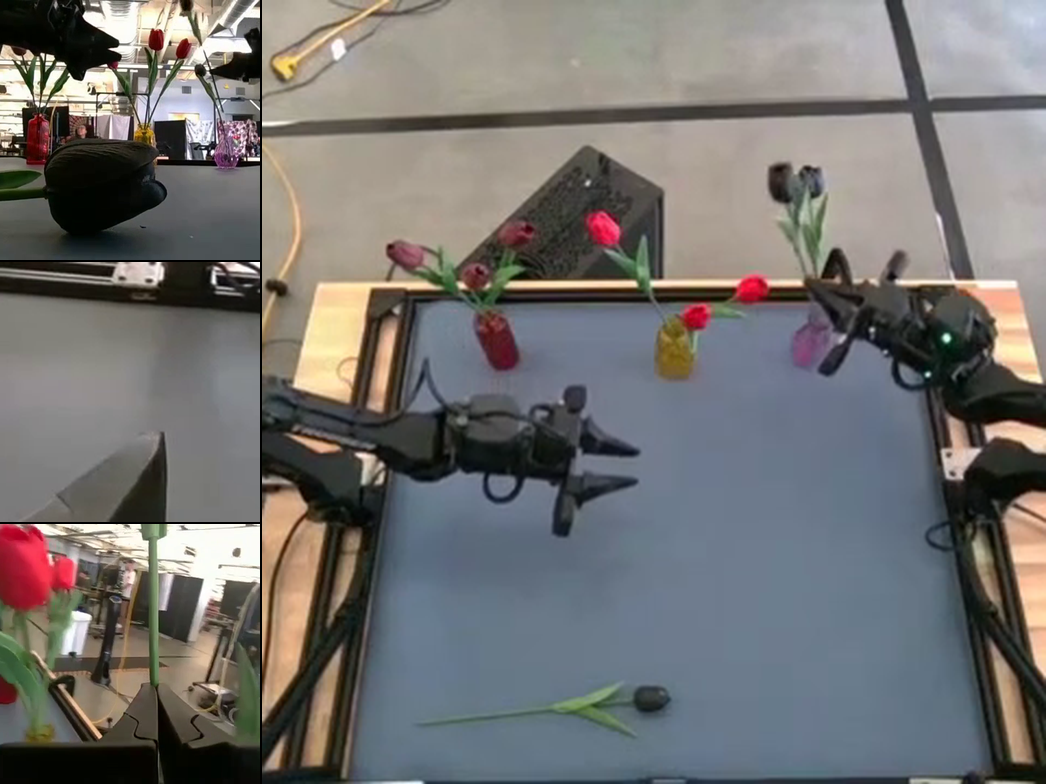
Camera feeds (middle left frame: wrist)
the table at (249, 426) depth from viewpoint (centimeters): 41.5
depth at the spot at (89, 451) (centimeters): 39.2
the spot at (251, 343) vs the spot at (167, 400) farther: spot at (251, 343)
